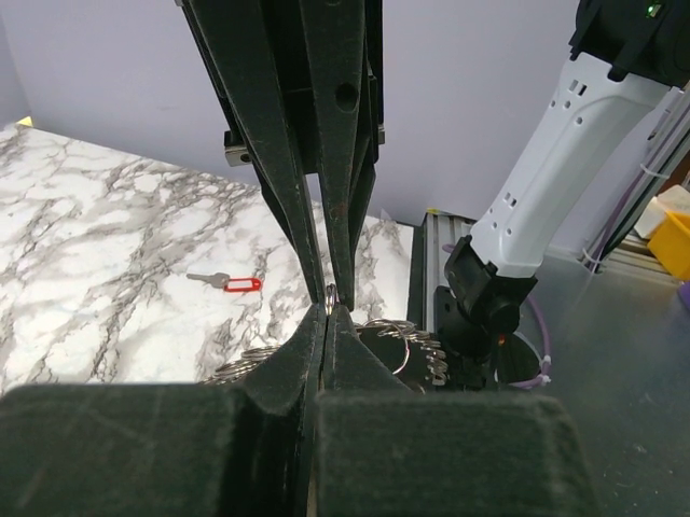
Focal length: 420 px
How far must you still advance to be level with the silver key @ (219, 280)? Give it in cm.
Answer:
Approximately 24.4 cm.
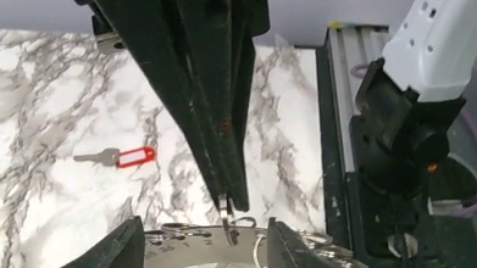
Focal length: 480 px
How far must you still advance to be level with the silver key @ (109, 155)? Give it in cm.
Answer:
Approximately 28.8 cm.
